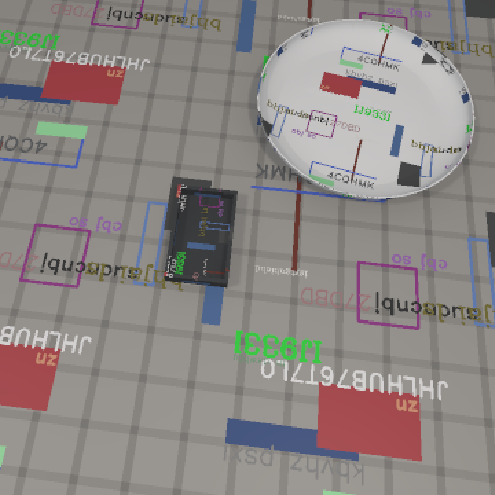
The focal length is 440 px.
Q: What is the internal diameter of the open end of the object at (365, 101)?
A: About 7.3 in.
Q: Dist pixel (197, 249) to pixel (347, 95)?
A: About 8.0 in.
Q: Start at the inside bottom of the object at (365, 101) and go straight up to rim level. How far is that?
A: About 0.6 in.
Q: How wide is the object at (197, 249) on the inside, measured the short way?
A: About 1.7 in.
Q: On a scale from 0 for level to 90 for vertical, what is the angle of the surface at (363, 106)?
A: About 0°.
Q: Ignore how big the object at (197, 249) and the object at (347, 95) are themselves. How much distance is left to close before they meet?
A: About 1.8 in.
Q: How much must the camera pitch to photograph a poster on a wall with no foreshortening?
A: About 70°.
